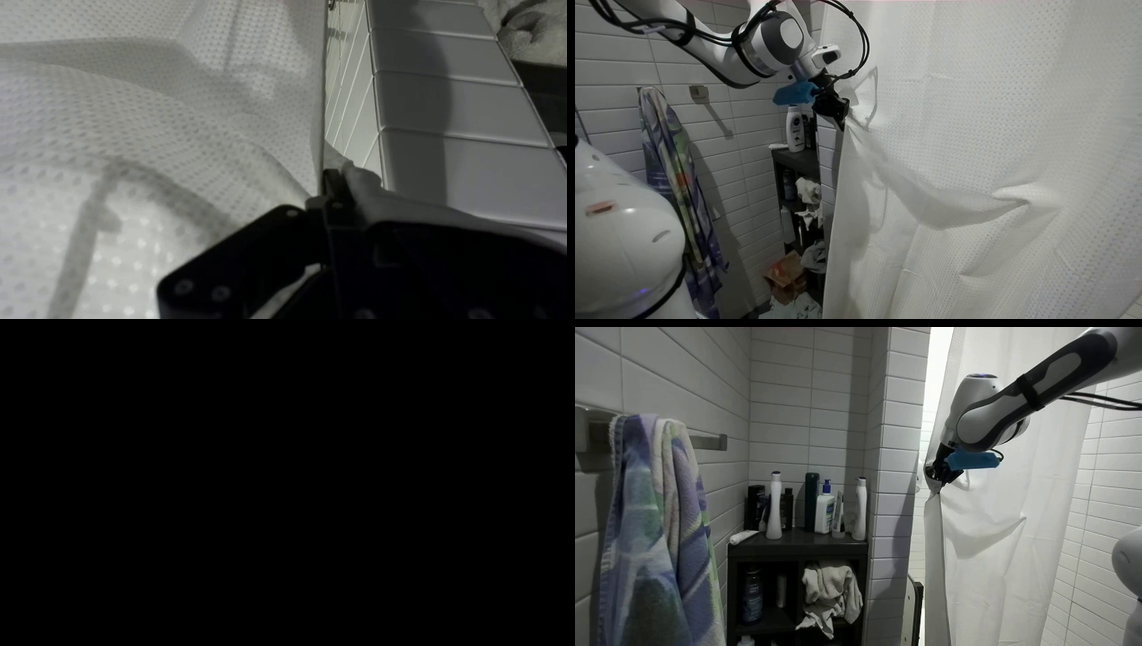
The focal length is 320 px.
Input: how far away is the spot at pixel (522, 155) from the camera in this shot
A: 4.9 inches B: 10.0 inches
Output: B
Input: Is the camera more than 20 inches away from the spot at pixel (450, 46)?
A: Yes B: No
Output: B
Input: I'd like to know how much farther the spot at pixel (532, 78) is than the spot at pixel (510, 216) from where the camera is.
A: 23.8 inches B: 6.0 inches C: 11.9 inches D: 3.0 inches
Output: B
